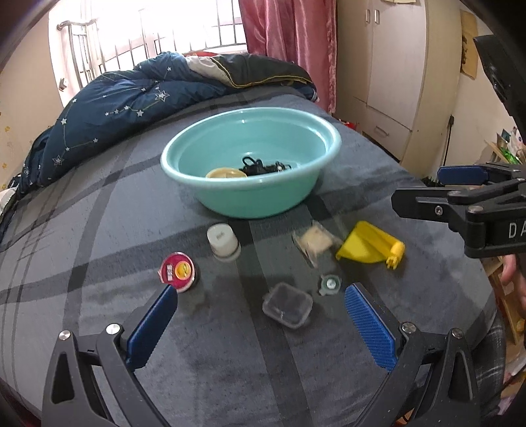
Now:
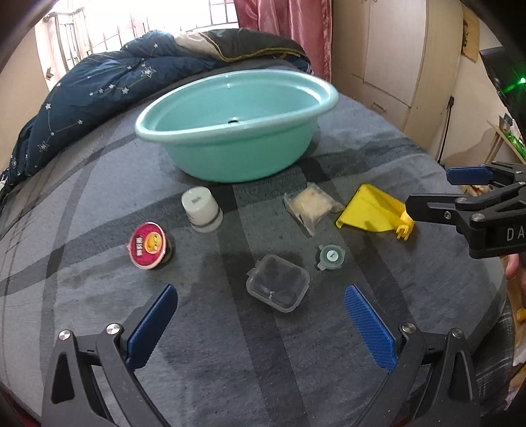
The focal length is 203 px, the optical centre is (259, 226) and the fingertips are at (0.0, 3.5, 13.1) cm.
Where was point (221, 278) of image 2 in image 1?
[241, 300]
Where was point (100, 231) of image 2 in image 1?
[127, 255]
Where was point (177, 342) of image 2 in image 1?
[204, 352]
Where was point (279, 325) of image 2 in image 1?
[288, 338]
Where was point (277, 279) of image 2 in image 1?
[287, 302]
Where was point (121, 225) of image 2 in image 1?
[147, 250]
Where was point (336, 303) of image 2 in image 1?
[334, 321]
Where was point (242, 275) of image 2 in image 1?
[258, 299]
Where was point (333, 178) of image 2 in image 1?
[335, 215]
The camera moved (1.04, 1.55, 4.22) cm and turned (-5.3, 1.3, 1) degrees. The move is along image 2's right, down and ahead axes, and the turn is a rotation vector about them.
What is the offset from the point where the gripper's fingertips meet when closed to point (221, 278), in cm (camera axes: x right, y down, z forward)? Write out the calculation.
In image 1: (241, 300)
Lens distortion: small
Without the rotation = (241, 300) rotated by (5.3, -1.3, -1) degrees = (238, 280)
Parallax in x = 238 - 221 = 17 px
Pixels from centre = 238 - 259 = -21 px
Depth = (focal length * move right - pixels from centre * move ahead) / parallax = (203 * 1.04 - (-21) * 4.22) / 17 = (211.12 - (-88.62)) / 17 = 299.74 / 17 = 17.6 cm
Right of the camera = (x - centre x) * depth / focal length = (221 - 259) * 17.6 / 203 = -3.3 cm
Down from the camera = (y - centre y) * depth / focal length = (278 - 226) * 17.6 / 203 = 4.5 cm
From the fingertips = (right, down, depth) - fingertips = (-3.3, 4.5, 17.6) - (0.0, 3.5, 13.1) = (-3.3, 1.0, 4.5) cm
Between the fingers? no
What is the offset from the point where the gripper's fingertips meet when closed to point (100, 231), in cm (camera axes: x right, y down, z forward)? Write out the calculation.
In image 1: (127, 255)
Lens distortion: too large to triangulate
Estimated depth ~ 21.5 cm
Right of the camera ~ -21.7 cm
Down from the camera ~ 0.7 cm
From the fingertips = (right, down, depth) - fingertips = (-21.7, 0.7, 21.5) - (0.0, 3.5, 13.1) = (-21.7, -2.8, 8.4) cm
Between the fingers? no
